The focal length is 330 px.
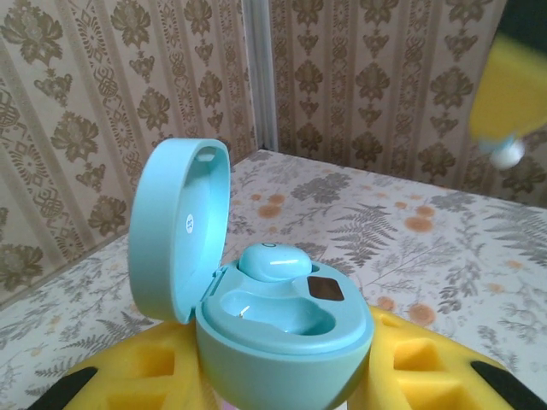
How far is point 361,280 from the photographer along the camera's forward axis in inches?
16.57

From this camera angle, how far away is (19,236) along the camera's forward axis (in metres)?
0.45

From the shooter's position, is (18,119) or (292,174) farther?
(292,174)

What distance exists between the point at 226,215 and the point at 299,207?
18.48 inches

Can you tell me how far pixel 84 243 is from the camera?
1.731 ft

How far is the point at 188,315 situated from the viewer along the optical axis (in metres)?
0.07

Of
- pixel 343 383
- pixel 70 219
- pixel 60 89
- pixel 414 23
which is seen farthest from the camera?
pixel 414 23

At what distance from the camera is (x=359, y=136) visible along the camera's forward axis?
71.4 cm

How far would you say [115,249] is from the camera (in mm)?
506

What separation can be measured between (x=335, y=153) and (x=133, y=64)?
0.45 m

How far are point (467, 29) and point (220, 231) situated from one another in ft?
1.96

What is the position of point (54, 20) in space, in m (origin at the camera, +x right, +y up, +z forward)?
(-0.284, 0.237, 0.421)

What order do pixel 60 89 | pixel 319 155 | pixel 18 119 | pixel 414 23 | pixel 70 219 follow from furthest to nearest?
1. pixel 319 155
2. pixel 414 23
3. pixel 70 219
4. pixel 60 89
5. pixel 18 119

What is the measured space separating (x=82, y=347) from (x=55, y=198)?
226mm

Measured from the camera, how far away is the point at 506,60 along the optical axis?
0.404ft

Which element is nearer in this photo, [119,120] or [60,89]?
[60,89]

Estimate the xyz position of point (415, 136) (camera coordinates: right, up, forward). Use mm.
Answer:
(271, 135, 646)

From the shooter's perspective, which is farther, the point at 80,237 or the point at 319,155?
the point at 319,155

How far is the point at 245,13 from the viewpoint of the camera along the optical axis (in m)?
0.69

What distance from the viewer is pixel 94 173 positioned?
51.5 centimetres

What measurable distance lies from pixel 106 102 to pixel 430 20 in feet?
1.76

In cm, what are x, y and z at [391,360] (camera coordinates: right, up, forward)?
(2.2, -2.9, 6.2)

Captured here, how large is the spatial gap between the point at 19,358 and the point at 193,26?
1.842 feet
